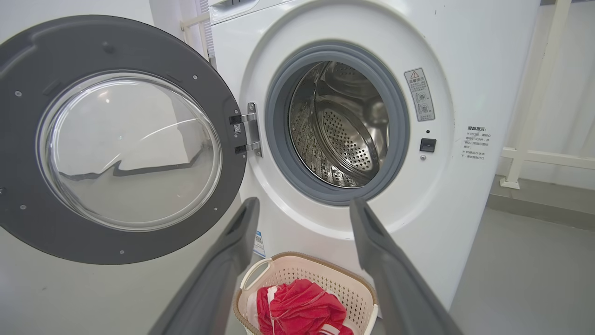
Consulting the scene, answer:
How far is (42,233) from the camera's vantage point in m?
0.38

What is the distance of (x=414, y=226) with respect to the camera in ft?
1.42

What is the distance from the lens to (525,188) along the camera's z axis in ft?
3.40

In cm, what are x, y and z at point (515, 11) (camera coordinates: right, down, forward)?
(26.3, -20.9, 25.6)

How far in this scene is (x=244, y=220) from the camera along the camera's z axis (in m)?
0.09

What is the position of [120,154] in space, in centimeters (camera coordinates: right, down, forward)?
(-32.7, -5.7, 41.7)

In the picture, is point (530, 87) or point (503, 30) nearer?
point (503, 30)

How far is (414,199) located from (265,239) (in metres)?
0.49

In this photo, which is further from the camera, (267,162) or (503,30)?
(267,162)

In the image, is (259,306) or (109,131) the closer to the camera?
(109,131)

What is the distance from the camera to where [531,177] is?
1.09m

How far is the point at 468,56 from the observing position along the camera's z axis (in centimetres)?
30.0

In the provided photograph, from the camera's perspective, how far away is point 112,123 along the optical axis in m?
0.40

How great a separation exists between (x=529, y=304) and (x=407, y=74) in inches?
29.07

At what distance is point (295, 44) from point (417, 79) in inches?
9.80

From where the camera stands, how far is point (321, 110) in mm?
899

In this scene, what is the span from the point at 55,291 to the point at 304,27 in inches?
45.69

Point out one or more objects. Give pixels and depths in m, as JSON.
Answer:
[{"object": "basket", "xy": [326, 279], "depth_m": 0.621}, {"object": "white railing post", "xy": [537, 92], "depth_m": 0.901}, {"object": "drum", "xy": [339, 130], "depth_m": 0.889}]
